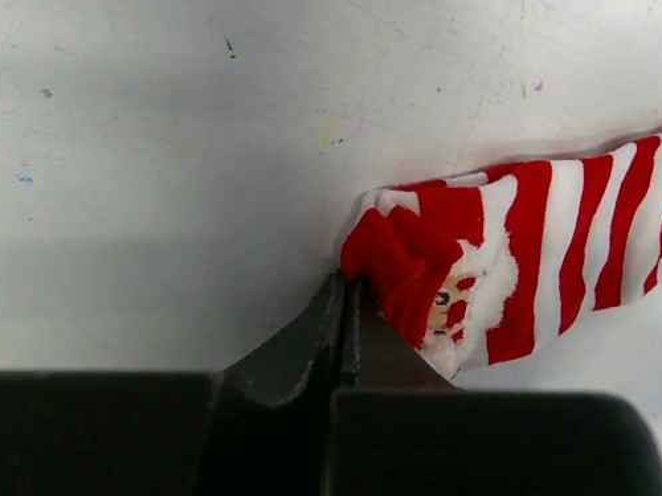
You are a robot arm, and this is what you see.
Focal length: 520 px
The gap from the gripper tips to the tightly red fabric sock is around 0.046 m.
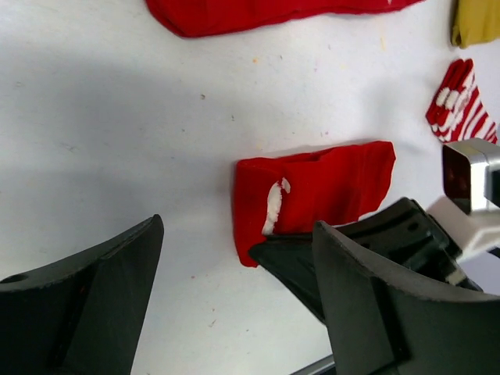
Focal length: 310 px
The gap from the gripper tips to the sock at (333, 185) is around 0.149 m.
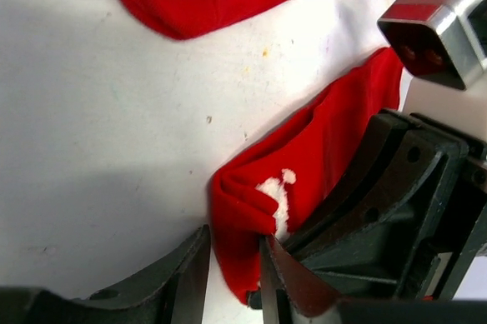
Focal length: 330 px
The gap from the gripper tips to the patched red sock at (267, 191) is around 0.028 m.
